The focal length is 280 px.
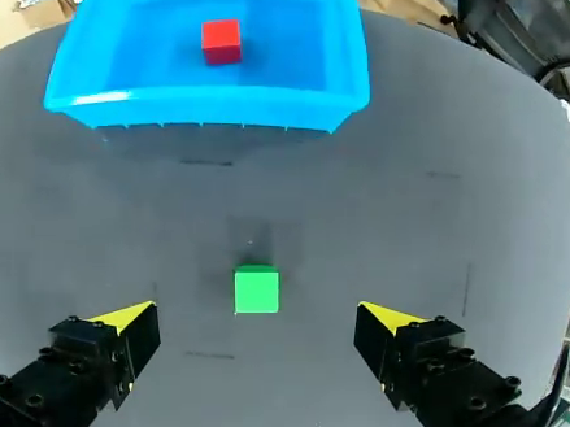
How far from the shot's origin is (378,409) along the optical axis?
0.214 m

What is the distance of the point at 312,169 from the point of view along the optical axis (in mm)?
214

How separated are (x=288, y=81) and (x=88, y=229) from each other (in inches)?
8.44

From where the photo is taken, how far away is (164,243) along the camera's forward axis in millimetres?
200

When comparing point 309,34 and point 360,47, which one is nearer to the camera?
point 360,47

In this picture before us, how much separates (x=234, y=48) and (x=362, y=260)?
0.654ft

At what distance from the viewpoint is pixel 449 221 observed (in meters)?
0.226

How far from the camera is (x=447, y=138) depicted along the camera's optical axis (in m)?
0.229

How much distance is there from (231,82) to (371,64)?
0.132m

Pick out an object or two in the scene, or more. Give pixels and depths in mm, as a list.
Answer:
- red cube (221, 38): 179 mm

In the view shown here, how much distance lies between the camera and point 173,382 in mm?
198

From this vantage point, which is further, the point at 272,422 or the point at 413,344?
the point at 272,422

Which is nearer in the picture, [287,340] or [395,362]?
[395,362]

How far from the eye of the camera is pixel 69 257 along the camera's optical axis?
190mm

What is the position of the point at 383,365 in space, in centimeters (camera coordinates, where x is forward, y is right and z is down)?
(9.2, 4.0, 6.0)

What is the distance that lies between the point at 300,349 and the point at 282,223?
10.7 cm

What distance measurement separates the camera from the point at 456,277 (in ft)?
0.739

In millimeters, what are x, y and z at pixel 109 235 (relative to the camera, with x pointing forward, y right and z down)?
(196, -146, 19)
